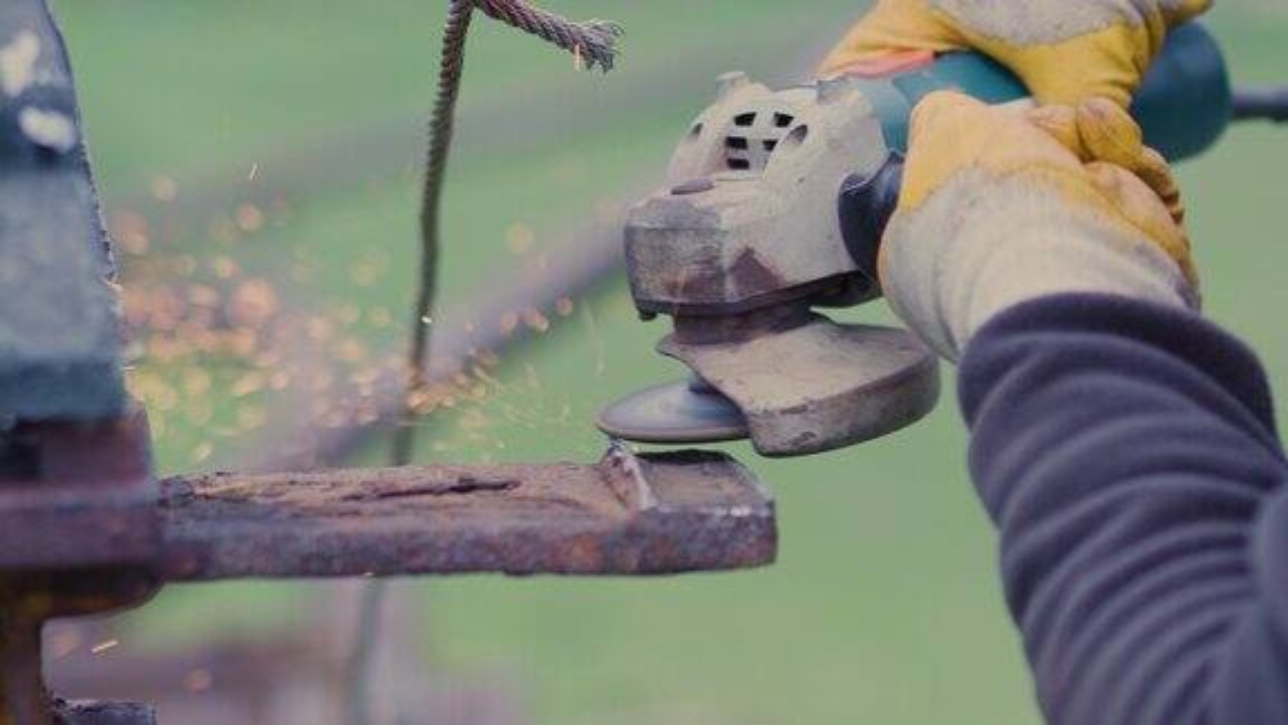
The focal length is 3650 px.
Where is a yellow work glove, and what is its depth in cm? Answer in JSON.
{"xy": [1029, 215], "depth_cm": 142.2}
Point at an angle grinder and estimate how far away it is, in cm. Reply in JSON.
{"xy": [821, 240], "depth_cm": 167.6}
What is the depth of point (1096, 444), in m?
1.310
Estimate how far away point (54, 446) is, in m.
1.322
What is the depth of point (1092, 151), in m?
1.494
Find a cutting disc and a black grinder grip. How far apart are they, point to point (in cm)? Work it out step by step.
Cutting disc: at (676, 415), depth ≈ 168.7 cm
Black grinder grip: at (868, 213), depth ≈ 160.4 cm
Difference in the image plane ≈ 12.3 cm
Depth difference = 168.7 − 160.4 = 8.3 cm
Distance = √(difference in the image plane² + depth difference²) = √(12.3² + 8.3²) = 14.8 cm
